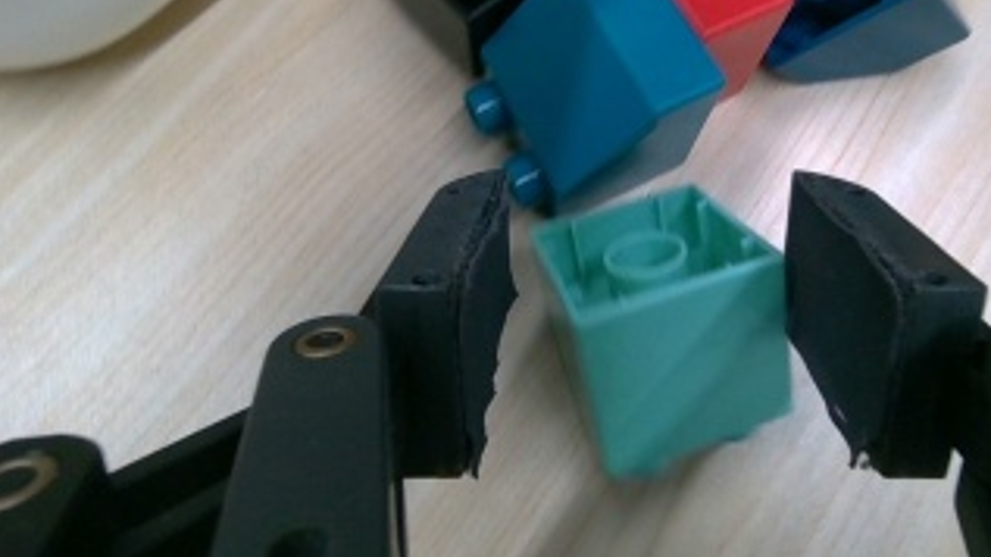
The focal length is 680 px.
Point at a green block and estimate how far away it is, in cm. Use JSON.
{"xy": [664, 280], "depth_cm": 9.0}
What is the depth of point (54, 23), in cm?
11.3
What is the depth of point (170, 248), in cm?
12.0
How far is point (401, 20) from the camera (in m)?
0.14
